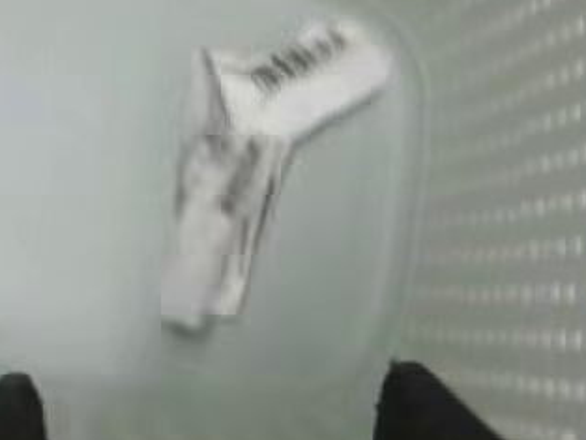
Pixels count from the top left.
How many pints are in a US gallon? Eight pints
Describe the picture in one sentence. A blurry view down into a pale container with a ridged or perforated side, where a crumpled whitish item with dark markings lies on the bottom and two dark gripper tips show at the lower edge.
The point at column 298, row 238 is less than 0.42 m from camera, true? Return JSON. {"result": true}
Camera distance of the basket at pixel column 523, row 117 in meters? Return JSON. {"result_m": 0.221}
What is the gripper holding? Nothing
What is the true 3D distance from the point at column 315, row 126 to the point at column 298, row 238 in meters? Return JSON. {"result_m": 0.031}
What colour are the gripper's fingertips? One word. Black
